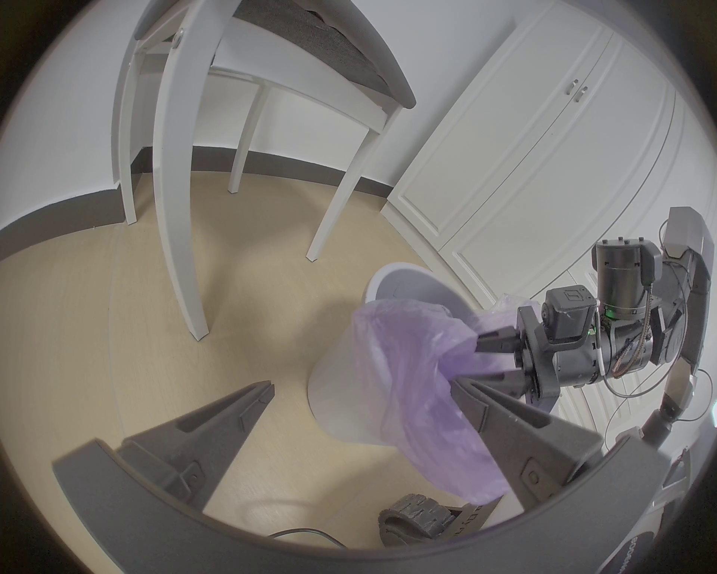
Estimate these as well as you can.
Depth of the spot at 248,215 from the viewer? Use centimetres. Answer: 50.1 cm
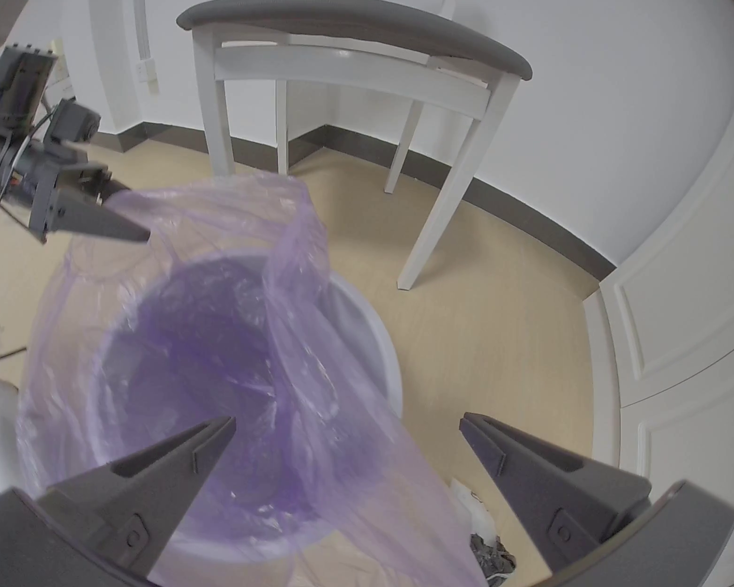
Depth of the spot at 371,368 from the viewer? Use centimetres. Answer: 18.0 cm
